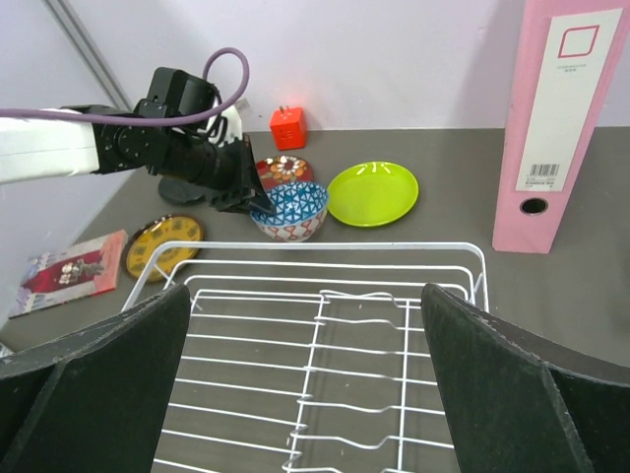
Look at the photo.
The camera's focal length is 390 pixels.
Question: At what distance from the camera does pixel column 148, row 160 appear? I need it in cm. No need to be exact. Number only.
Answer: 40

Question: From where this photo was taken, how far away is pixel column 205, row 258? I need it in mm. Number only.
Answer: 638

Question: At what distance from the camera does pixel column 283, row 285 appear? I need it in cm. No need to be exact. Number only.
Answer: 57

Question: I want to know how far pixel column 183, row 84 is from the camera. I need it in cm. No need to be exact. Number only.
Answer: 43

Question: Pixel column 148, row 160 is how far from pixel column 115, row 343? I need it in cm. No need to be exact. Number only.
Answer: 35

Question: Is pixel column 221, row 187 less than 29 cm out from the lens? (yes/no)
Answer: no

